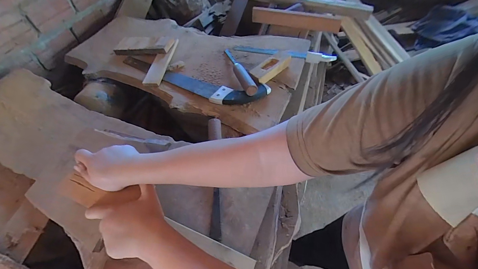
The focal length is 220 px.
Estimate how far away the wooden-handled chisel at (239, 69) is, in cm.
65.0
